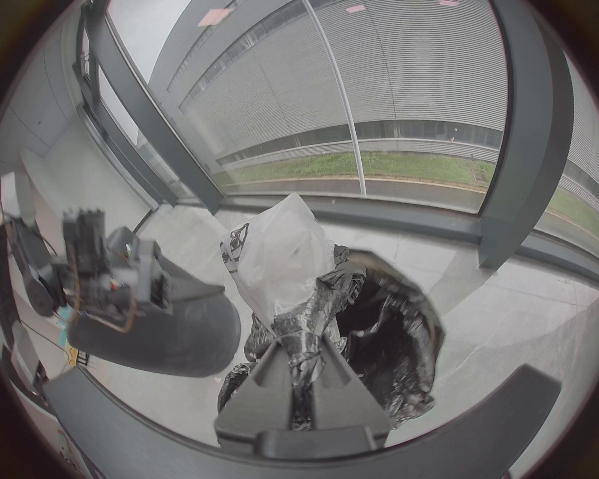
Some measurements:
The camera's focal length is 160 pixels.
whats closer to the camera the spot at (152, 200) or the spot at (299, 118)
The spot at (299, 118)
How far from the camera would you say the spot at (323, 176) is?
0.579 metres
What's the range from the camera to the spot at (428, 146)?
0.311 metres
Which has more distance from the camera: the spot at (369, 198) or the spot at (411, 201)?
The spot at (369, 198)
How far off is the spot at (402, 162) from whoever took this picture?
0.389 metres
How much is the distance from the spot at (402, 162) to the spot at (299, 118)?
0.338 metres
How far is the spot at (411, 201) located from the spot at (323, 176)?
0.323 metres
